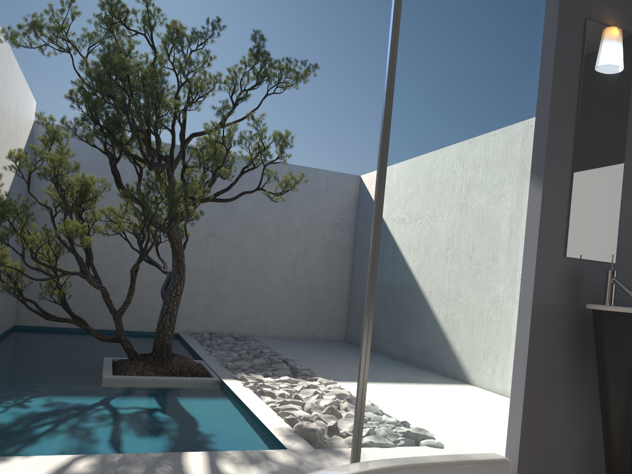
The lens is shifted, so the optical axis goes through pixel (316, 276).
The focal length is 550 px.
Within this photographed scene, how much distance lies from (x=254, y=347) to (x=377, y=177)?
478cm

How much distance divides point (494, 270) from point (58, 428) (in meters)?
2.68

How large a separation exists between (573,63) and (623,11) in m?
0.48

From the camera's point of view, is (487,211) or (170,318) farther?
(170,318)

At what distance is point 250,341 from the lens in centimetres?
770

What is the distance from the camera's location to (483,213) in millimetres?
2853

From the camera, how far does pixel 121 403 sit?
396cm

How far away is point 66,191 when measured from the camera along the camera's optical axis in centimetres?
483

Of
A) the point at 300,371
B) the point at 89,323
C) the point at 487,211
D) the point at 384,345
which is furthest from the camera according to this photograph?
the point at 89,323

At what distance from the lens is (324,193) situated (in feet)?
28.9

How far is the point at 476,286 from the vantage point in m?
2.85

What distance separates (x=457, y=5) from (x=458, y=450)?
2.28 meters

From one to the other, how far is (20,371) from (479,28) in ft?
14.5

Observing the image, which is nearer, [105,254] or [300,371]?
[300,371]

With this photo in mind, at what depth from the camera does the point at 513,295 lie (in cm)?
294

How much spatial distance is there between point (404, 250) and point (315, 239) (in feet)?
20.1

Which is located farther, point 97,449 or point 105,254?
point 105,254

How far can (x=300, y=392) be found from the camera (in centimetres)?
456

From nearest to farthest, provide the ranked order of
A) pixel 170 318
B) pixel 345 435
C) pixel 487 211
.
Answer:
pixel 487 211, pixel 345 435, pixel 170 318

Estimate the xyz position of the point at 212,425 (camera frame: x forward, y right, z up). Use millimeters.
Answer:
(3607, -683, -984)

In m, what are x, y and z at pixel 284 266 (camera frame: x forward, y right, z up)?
(8.61, -0.49, 0.16)

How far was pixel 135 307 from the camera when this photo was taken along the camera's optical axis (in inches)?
309

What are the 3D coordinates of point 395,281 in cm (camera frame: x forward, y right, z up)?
(268, 39, -3)
